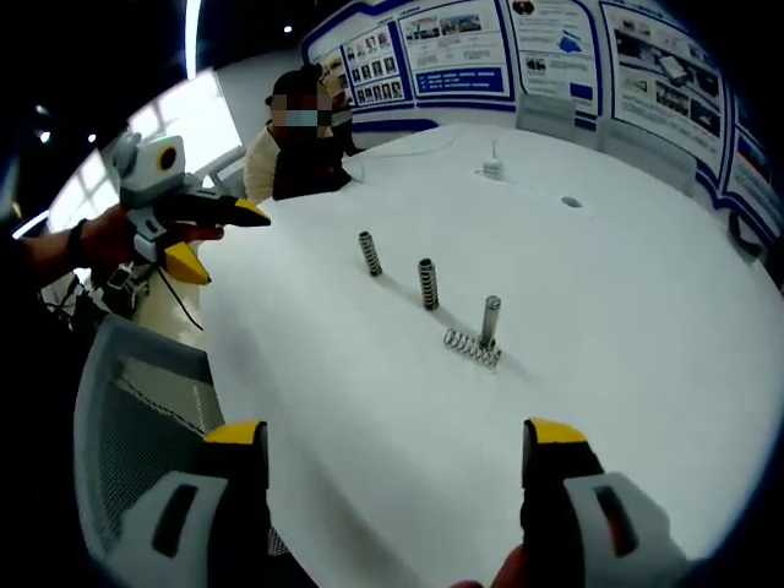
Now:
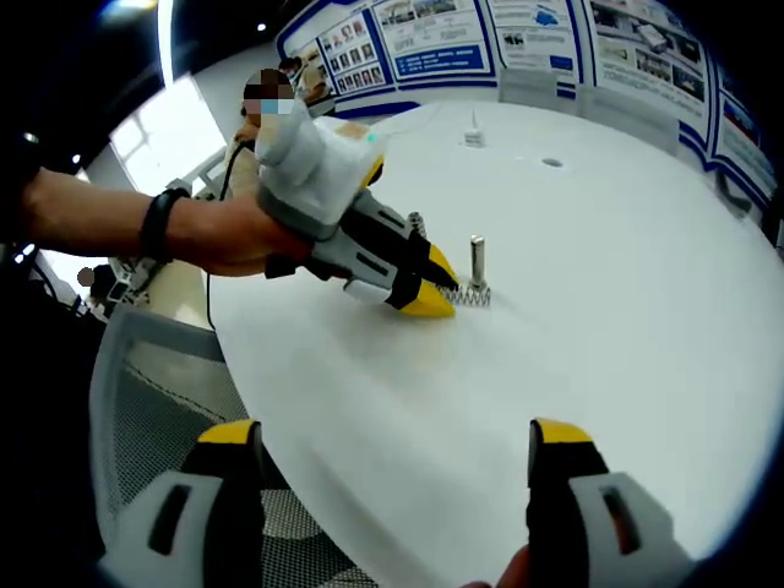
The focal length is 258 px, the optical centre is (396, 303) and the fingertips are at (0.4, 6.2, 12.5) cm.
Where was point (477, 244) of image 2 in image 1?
[492, 308]
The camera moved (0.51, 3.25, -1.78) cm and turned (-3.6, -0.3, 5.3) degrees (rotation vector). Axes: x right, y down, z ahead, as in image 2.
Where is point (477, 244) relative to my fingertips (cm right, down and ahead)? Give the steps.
In image 1: (492, 308)
Lens distortion: too large to triangulate
Depth ≈ 19.4 cm
Right of the camera ≈ 6.4 cm
Down from the camera ≈ -4.7 cm
From the fingertips = (right, down, depth) − fingertips = (6.4, -4.7, 19.4) − (0.4, 6.2, 12.5) = (6.0, -10.9, 6.9) cm
Would the fingertips close on that exact spot? no
